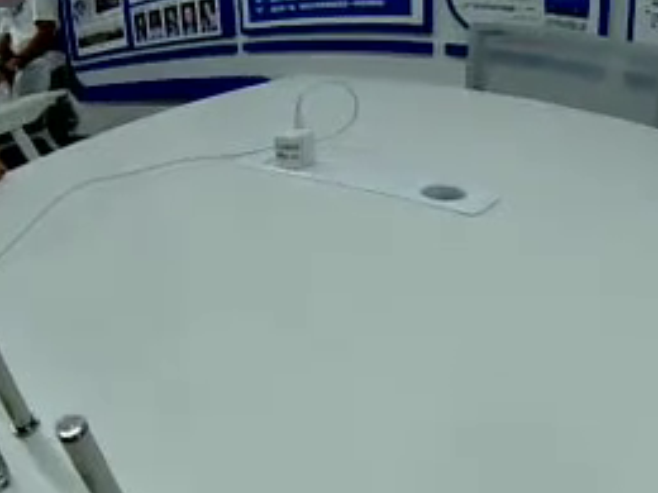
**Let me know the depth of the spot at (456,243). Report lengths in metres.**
Approximately 0.383 m.

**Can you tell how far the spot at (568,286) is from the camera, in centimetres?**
32.4 cm or so.

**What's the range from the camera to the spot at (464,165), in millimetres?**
The spot at (464,165) sits about 552 mm away.

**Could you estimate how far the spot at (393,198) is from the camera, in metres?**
0.471 m.

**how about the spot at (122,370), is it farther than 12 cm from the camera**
yes

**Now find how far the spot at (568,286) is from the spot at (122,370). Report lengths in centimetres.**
Around 27.8 cm, point to point.

